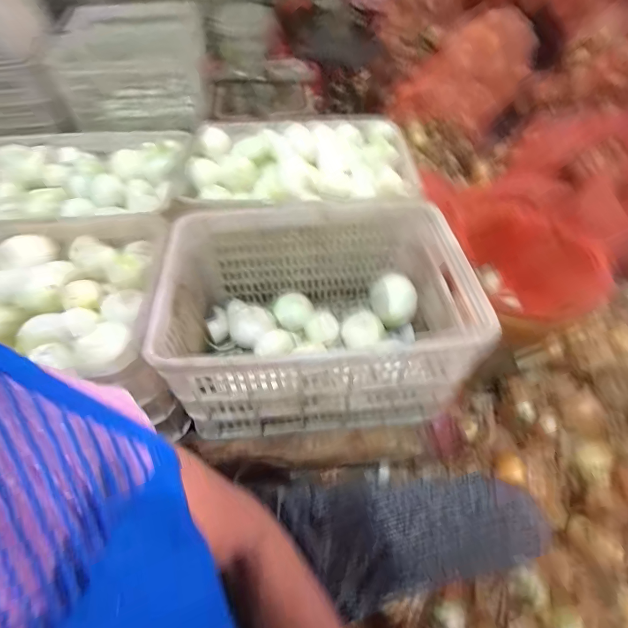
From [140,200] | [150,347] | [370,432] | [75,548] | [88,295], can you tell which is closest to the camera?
[75,548]

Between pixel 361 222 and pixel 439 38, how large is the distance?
1424mm

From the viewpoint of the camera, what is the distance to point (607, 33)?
1.298 metres

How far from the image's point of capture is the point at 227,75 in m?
1.456

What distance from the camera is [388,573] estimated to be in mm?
400

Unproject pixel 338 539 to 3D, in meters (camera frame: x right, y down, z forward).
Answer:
(0.028, 0.258, 0.412)

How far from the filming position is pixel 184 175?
0.835m

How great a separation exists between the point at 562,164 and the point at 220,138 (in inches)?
38.18

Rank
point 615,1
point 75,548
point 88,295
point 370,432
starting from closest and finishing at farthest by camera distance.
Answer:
point 75,548
point 88,295
point 370,432
point 615,1

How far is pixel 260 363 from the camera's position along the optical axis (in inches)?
19.75

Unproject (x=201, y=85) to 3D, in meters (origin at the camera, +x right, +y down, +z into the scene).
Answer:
(-0.445, -0.907, 1.428)

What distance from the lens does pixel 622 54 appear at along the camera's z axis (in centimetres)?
128.3

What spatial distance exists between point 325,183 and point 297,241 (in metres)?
0.217

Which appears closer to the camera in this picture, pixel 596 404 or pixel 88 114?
pixel 596 404

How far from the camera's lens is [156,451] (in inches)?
7.14

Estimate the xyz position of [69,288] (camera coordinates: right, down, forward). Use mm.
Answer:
(-398, -41, 584)

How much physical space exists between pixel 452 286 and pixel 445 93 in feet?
4.166

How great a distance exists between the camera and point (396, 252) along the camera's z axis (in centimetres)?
81.3

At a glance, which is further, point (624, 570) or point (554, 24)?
point (554, 24)

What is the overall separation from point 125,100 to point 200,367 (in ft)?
4.560

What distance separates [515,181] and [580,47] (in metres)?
0.724

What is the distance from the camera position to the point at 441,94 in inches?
60.27

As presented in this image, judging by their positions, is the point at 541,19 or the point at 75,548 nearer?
the point at 75,548
